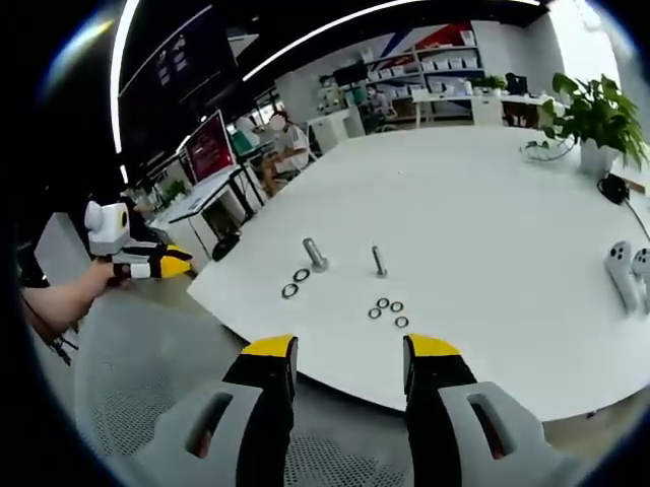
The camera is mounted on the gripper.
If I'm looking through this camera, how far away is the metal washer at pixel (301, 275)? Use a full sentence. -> As far as I can tell, the metal washer at pixel (301, 275) is 0.415m from the camera.
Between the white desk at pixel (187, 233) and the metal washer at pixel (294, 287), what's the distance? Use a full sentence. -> The segment joining the white desk at pixel (187, 233) and the metal washer at pixel (294, 287) has a length of 2.089m.
